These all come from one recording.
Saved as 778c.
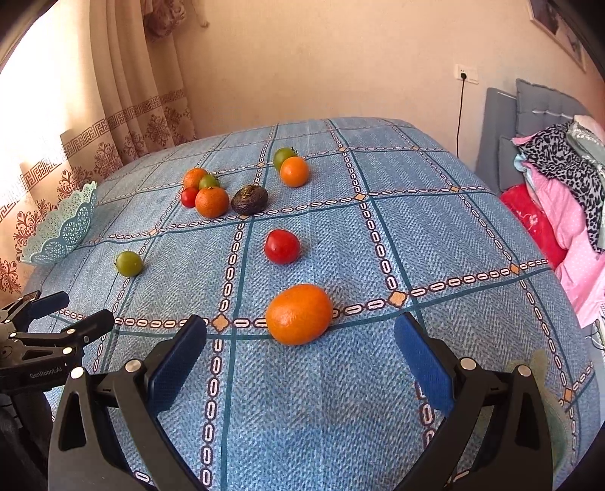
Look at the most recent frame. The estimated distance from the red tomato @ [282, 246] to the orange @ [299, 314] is 6.7 centimetres.
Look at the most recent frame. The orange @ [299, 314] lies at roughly 12.7 centimetres from the camera.
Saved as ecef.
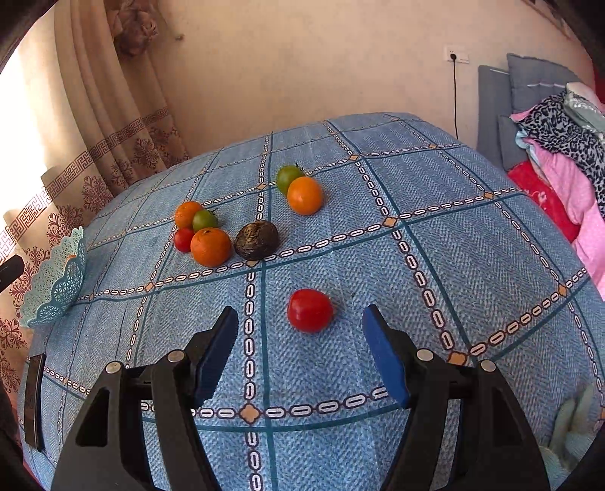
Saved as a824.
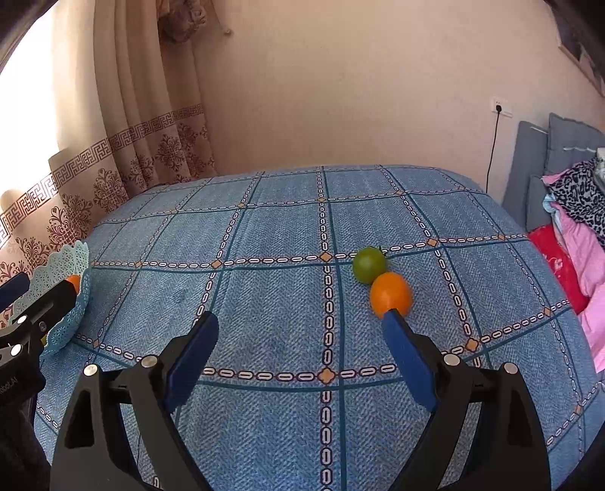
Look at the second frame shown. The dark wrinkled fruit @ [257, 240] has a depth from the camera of 19.4 centimetres.
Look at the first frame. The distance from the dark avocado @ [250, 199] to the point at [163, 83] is 111.1 centimetres.
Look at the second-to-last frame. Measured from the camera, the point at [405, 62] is 77.8 centimetres away.
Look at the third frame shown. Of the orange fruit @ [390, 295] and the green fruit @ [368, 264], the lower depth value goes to the orange fruit.
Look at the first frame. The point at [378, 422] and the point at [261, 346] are 8.8 centimetres apart.
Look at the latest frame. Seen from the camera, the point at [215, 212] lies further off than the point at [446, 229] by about 9.6 centimetres.
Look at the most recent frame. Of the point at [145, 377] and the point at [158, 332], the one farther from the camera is the point at [158, 332].
